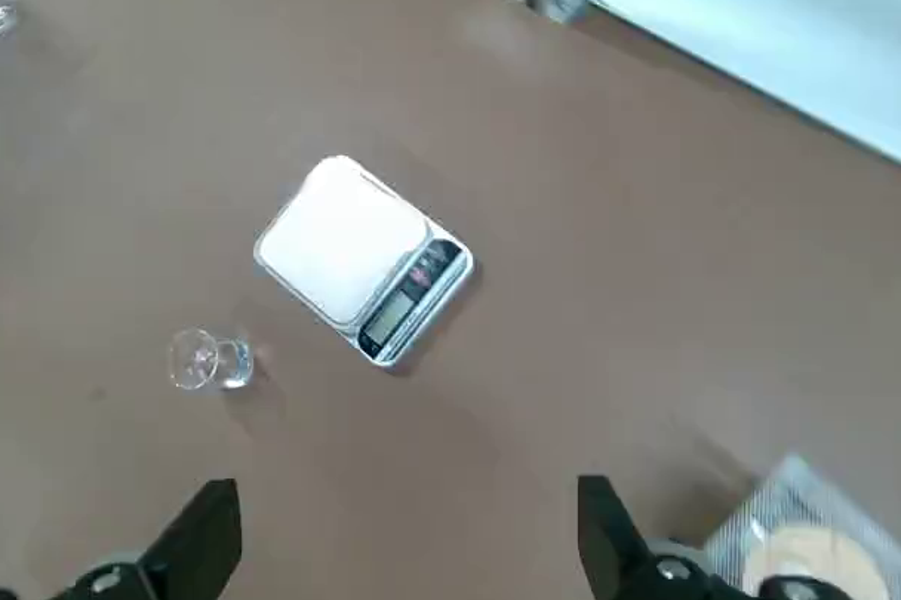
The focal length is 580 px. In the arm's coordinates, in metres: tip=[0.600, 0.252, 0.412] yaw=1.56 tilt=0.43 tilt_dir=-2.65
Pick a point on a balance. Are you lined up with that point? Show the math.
Balance: at (375, 268)
Spot straight below the gripper: (532, 442)
Gap right in the picture ≈ -0.144 m
Gap up in the picture ≈ 0.169 m
Picture right, in the arm's axes = (cos(yaw), sin(yaw)) = (cos(1.56), sin(1.56)) = (0.011, 1.000)
Picture up, in the arm's axes = (-sin(yaw), cos(yaw)) = (-1.000, 0.011)
Move = gap right * picture right + gap up * picture up = -0.144 * (0.011, 1.000) + 0.169 * (-1.000, 0.011) = (-0.171, -0.142) m
New position = tip + move = (0.600, 0.252) + (-0.171, -0.142) = (0.429, 0.110) m
Distance to move = sqrt((-0.171)^2 + (-0.142)^2) = 0.222 m
Lined up (within 0.02 m)? 0.222 >= 0.02, so no
